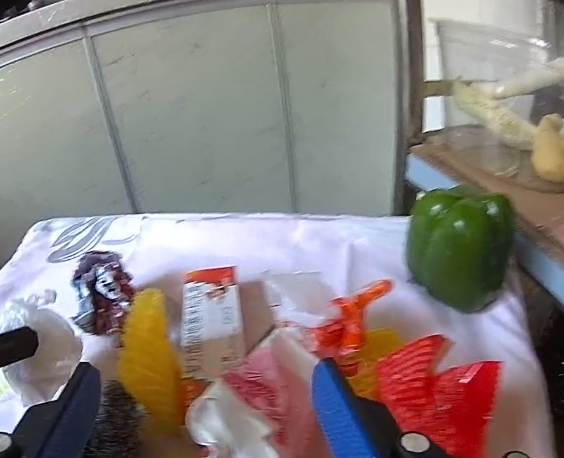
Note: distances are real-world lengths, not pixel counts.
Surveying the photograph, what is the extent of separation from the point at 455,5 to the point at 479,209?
2.434ft

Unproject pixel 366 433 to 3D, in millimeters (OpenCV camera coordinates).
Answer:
(21, 45, 78)

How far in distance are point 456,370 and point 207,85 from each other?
2.536 ft

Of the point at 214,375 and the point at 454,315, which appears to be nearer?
the point at 214,375

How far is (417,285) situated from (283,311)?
14.3 cm

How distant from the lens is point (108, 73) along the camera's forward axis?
0.694 meters

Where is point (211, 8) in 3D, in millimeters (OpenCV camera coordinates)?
(-124, -465, 711)

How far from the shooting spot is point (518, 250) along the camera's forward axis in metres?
0.326

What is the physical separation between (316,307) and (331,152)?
0.831 metres

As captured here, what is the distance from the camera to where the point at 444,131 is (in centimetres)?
46.0

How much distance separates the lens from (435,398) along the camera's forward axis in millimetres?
152

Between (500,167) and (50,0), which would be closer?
(500,167)

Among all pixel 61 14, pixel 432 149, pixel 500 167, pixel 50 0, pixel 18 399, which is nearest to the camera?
pixel 18 399

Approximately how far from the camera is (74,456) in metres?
0.069

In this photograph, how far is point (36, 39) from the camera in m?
0.595

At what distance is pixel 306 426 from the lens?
0.553 feet

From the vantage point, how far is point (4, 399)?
212mm

